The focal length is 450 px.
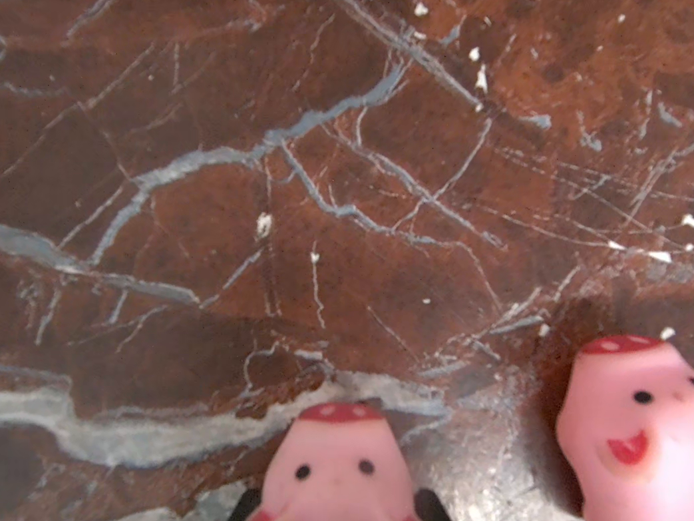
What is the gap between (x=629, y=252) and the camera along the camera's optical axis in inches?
4.22

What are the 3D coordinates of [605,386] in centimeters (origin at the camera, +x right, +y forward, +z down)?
(5.2, 9.1, 2.4)

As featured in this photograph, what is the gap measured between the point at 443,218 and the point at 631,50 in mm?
60

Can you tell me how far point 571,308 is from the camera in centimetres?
10.6

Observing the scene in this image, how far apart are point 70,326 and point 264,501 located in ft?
0.18

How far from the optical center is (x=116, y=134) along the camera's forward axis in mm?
98

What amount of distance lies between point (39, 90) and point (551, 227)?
118mm

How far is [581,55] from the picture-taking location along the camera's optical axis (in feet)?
0.35

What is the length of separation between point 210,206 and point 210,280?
15mm

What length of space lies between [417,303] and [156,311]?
58 millimetres

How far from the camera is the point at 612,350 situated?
0.10 metres

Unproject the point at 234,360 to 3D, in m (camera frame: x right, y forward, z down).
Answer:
(-0.025, 0.099, 0.021)

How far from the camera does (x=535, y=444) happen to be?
0.344ft

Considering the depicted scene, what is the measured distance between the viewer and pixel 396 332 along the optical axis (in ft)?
0.34

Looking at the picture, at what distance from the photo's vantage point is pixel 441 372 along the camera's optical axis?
0.338ft

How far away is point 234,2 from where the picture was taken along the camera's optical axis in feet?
0.33

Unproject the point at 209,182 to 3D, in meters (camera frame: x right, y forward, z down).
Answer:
(-0.030, 0.099, -0.016)

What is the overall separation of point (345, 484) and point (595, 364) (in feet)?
0.19
